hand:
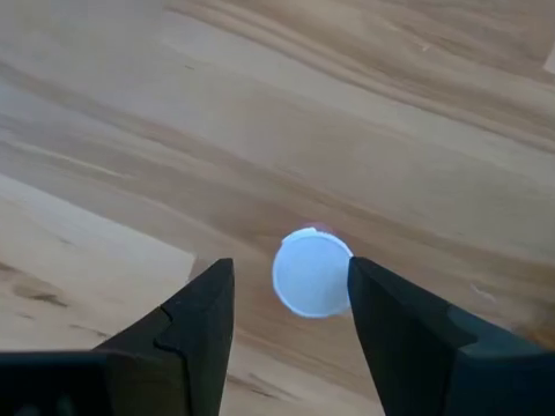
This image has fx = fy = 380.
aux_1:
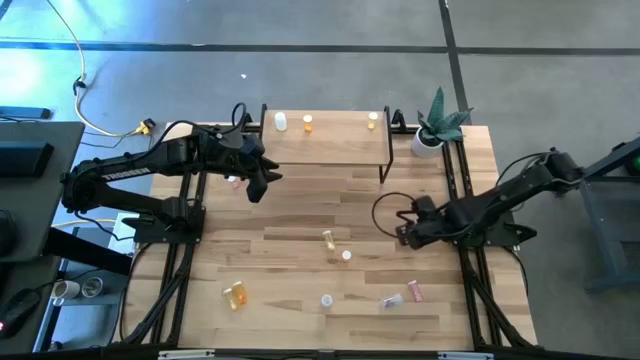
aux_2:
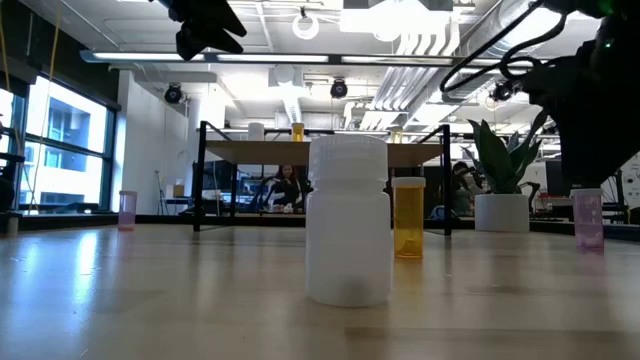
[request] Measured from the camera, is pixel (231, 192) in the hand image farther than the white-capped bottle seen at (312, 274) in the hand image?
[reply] yes
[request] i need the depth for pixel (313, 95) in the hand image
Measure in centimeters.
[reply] approx. 17.7 cm
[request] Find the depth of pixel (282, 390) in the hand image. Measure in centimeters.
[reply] approx. 18.7 cm
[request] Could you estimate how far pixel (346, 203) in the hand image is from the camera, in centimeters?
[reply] approx. 17.9 cm
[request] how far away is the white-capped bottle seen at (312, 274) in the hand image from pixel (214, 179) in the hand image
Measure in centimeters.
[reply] approx. 8.0 cm
